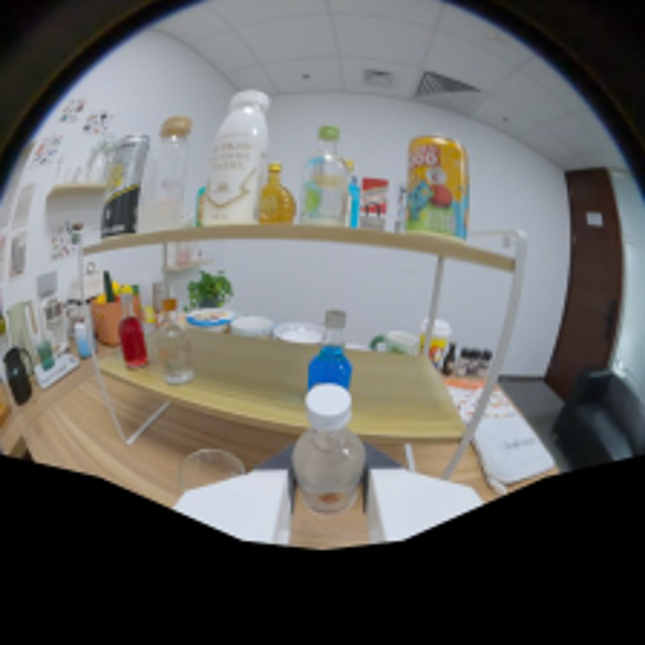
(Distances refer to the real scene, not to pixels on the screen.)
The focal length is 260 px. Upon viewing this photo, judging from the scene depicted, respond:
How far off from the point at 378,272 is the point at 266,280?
937 millimetres

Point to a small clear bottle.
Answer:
(329, 465)

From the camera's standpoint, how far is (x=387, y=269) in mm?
1932

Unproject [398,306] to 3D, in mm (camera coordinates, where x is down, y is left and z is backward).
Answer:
(-146, -627, -2009)

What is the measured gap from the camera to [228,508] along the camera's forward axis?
0.197 feet

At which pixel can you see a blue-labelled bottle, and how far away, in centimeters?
[329,367], 21.5 centimeters

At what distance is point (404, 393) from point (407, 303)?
6.020ft

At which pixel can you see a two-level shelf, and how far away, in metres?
(289, 234), 0.166 metres

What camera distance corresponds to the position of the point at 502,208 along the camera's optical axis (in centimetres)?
162.3

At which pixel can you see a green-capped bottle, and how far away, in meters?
(329, 174), 0.170 meters

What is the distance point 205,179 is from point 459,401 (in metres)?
1.987

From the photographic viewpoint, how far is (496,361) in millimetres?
173

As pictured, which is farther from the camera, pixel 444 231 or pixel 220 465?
pixel 220 465

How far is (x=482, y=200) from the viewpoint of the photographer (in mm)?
1638

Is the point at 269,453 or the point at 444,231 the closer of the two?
the point at 444,231

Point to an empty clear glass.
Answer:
(211,467)

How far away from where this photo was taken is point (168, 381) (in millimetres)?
245

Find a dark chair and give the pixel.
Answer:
[597, 418]

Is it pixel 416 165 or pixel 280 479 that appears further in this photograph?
pixel 416 165

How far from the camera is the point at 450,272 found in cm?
186.6

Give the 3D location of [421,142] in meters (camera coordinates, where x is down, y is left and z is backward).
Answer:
(-0.146, -0.080, -0.150)

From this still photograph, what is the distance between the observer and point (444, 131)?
148.5 centimetres

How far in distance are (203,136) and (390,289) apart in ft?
6.256
